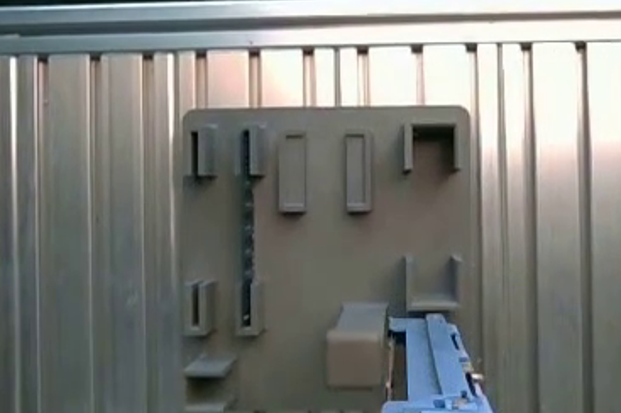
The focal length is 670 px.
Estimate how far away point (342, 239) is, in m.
0.47
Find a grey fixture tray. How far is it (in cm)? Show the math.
Location: (329, 220)
Opposite edges: (326, 108), (331, 408)
Apparent size = sqrt((331 - 326)^2 + (408 - 108)^2) = 300 px
Real size: about 21.4 cm
Depth = focal length * real size / apparent size = 670 * 21.4 / 300 = 47.8 cm
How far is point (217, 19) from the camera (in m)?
0.49
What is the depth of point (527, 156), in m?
0.49
